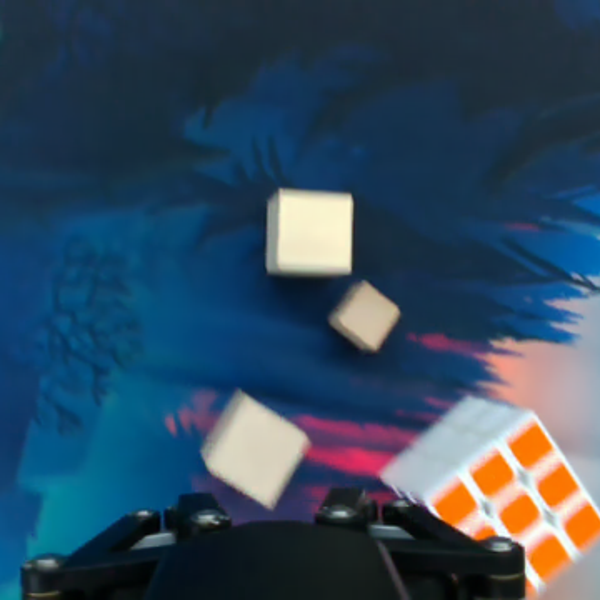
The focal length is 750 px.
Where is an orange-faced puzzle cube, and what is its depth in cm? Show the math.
Position in the image: (484, 472)
Opposite edges: (435, 423), (569, 565)
Span in the image = √((569 - 435)² + (565 - 423)²) = 195 px
Physical span ≈ 7.7 cm
Depth = focal length × physical span / span in the image = 750 × 7.7 / 195 = 29.6 cm
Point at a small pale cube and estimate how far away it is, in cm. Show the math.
Position in the image: (255, 449)
Opposite edges: (216, 426), (292, 474)
Span in the image = √((292 - 216)² + (474 - 426)²) = 90 px
Physical span ≈ 3.6 cm
Depth = focal length × physical span / span in the image = 750 × 3.6 / 90 = 30.0 cm
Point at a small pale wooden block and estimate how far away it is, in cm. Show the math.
Position in the image: (365, 315)
Opposite edges: (343, 300), (387, 333)
Span in the image = √((387 - 343)² + (333 - 300)²) = 55 px
Physical span ≈ 2.3 cm
Depth = focal length × physical span / span in the image = 750 × 2.3 / 55 = 31.4 cm
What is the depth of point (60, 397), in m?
0.31
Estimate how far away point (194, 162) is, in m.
0.32
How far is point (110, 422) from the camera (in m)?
0.32
